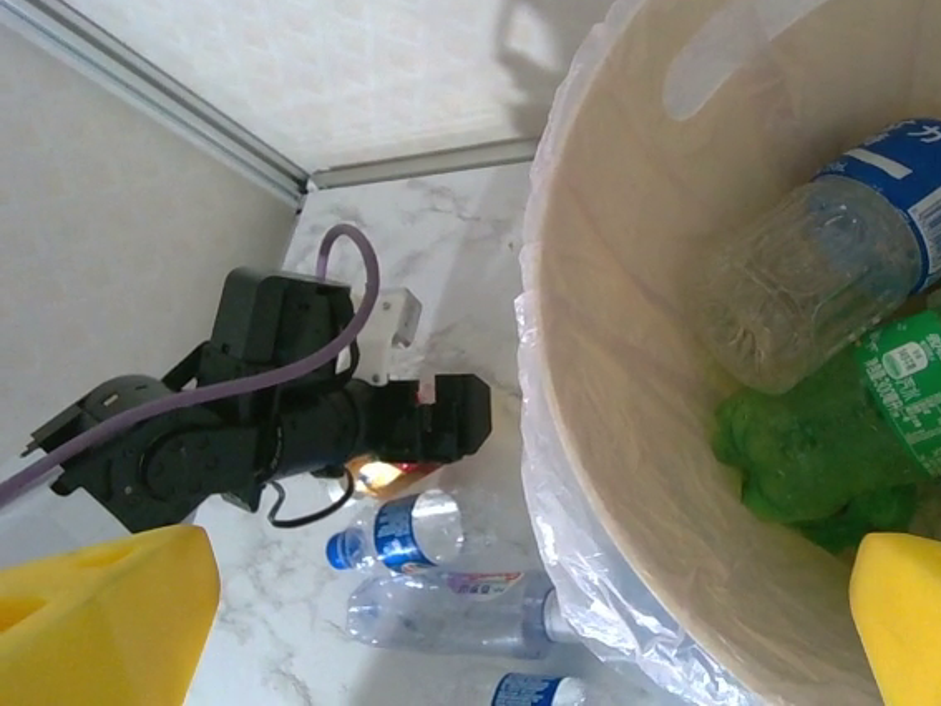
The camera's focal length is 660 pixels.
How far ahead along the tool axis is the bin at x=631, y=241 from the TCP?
15.7 cm.

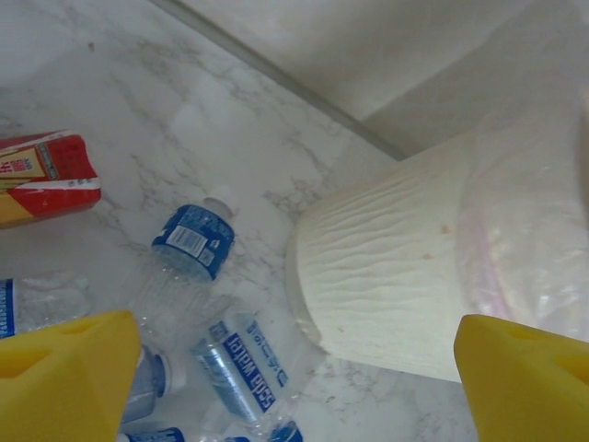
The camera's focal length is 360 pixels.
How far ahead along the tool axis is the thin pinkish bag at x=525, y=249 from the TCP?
11.2 cm.

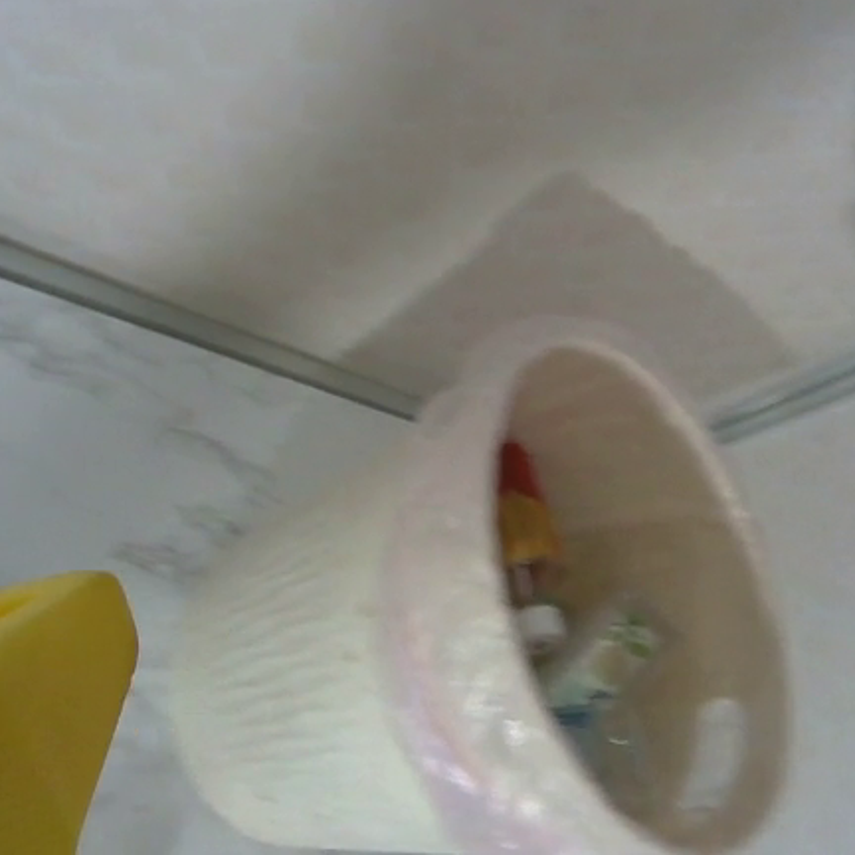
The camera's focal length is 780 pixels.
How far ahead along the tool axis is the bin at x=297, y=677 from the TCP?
18.7 cm.

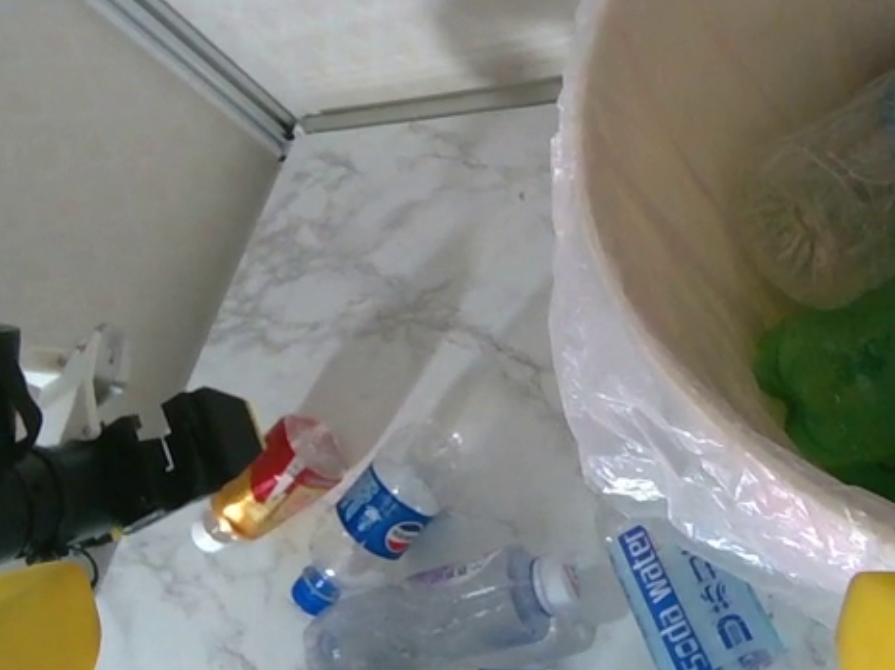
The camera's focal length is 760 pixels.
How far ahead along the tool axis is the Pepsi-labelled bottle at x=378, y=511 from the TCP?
32.3 cm.

